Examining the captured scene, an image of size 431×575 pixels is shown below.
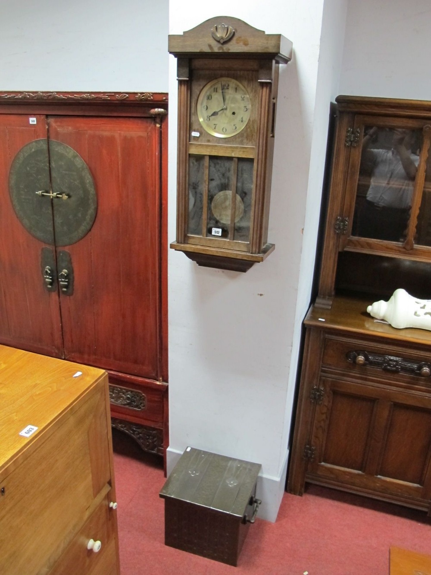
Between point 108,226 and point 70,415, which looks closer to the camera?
point 70,415

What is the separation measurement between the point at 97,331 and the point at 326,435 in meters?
1.10

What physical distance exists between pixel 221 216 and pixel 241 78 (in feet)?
1.32

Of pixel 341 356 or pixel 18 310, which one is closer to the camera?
pixel 341 356

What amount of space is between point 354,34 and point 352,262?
0.95 m

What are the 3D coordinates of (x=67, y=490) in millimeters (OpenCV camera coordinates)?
(-349, 479, 1069)

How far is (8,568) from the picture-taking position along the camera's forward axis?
888mm

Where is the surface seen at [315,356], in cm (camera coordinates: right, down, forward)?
(40, 28, 182)

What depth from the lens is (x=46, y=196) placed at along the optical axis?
1.89 meters

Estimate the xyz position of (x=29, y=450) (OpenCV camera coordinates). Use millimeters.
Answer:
(-371, 325, 904)

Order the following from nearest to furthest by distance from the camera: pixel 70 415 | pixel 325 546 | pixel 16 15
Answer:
1. pixel 70 415
2. pixel 325 546
3. pixel 16 15

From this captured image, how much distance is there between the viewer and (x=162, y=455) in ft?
6.85

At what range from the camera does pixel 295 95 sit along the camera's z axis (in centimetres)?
140

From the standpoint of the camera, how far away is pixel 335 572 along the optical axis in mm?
1680

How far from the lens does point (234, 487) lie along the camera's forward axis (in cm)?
172

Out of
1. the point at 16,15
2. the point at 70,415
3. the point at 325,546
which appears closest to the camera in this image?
the point at 70,415

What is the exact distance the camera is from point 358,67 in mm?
1864

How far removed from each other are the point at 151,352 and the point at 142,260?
1.35 ft

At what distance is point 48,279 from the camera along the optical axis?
201 cm

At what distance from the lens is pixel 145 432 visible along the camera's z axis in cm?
209

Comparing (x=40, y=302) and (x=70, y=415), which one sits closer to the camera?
(x=70, y=415)

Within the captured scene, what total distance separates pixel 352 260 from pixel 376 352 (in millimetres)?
519

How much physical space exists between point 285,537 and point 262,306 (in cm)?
96
